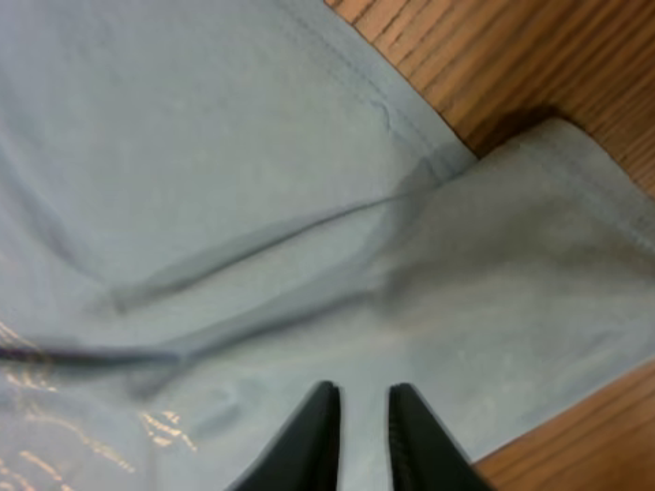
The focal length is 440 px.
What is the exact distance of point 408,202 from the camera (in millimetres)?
164

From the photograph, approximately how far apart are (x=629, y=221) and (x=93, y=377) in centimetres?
27.5

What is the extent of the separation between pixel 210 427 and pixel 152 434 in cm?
4.2

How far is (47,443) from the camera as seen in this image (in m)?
0.30

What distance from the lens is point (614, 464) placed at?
7.46 inches

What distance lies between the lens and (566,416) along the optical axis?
0.19 m

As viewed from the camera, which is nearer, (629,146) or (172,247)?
(629,146)

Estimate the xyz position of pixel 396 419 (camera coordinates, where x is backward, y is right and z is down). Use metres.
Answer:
(-0.078, 0.012, 0.031)

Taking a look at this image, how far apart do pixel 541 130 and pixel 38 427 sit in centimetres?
33.5

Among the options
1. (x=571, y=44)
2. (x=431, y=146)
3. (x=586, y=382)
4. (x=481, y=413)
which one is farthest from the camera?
(x=481, y=413)

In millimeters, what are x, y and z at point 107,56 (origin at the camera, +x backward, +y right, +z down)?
(-174, -83, -72)

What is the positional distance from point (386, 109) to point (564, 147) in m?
0.06

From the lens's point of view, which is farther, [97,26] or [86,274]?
[86,274]

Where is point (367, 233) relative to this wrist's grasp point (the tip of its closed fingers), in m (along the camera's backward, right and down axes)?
(-0.080, 0.009, -0.039)

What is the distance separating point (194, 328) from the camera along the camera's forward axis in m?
0.22

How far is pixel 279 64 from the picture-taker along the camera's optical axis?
15.7 cm

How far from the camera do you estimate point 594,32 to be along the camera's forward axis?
0.412 ft

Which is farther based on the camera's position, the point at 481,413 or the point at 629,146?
the point at 481,413

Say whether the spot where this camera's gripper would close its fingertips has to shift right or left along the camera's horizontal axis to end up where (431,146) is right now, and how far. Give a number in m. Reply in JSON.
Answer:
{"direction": "right", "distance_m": 0.029}

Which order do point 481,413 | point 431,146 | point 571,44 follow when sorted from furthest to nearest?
point 481,413, point 431,146, point 571,44

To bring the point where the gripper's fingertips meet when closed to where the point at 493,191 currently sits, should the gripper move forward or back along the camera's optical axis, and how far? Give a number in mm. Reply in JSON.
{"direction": "forward", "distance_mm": 59}

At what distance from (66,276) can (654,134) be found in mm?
259

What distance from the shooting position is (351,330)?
19.6cm

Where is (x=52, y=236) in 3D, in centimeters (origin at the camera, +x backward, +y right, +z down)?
(-22.2, -13.1, -0.4)

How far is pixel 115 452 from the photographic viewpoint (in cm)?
28.5

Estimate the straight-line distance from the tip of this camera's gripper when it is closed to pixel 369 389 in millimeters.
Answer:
120

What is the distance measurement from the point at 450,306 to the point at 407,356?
33mm
